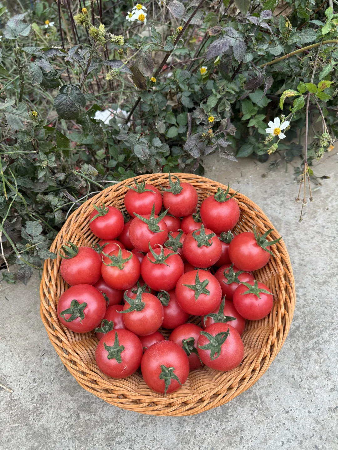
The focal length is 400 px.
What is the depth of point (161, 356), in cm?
43.3
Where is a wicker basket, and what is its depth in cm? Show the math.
Position in the image: (202, 378)
Edges: (42, 315), (290, 321)
Size in the image = sqrt((290 - 42)^2 + (321 - 315)^2) = 248 px
Real size: about 28.9 cm
Distance = focal length * real size / size in the image = 400 * 28.9 / 248 = 46.6 cm
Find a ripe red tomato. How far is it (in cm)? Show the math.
Position in the image: (165, 367)
Edges: (164, 393), (165, 340)
Size in the image = sqrt((165 - 164)^2 + (393 - 340)^2) = 53 px
Real size: about 5.7 cm
Distance = focal length * real size / size in the image = 400 * 5.7 / 53 = 43.0 cm
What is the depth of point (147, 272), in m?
0.482
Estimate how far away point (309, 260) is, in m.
0.613
